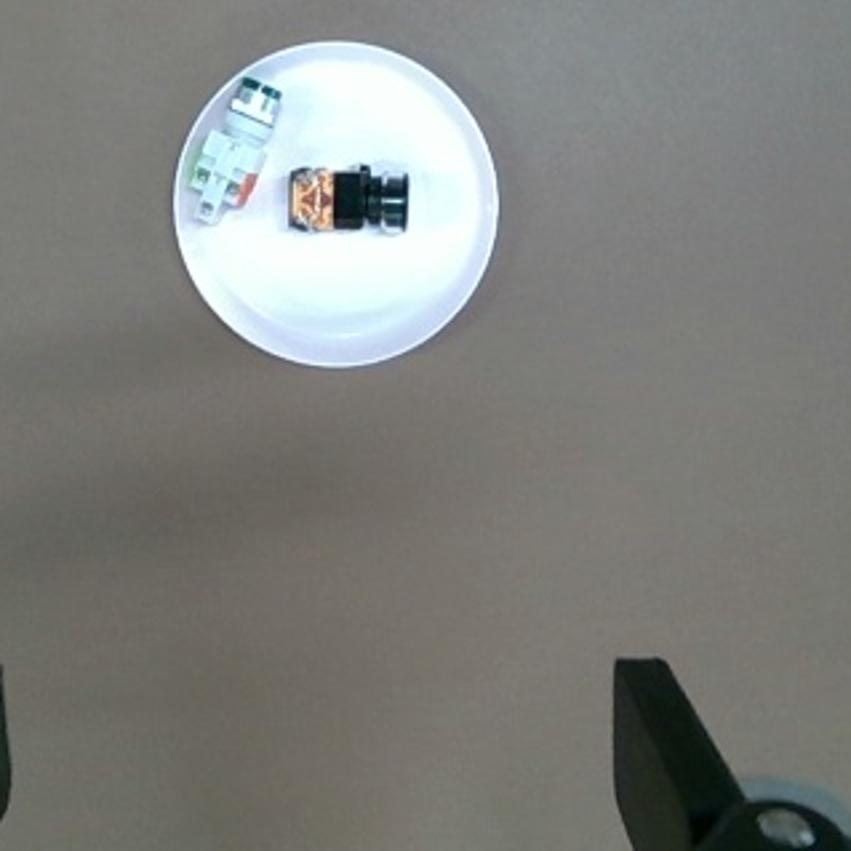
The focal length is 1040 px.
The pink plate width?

7.3 inches.

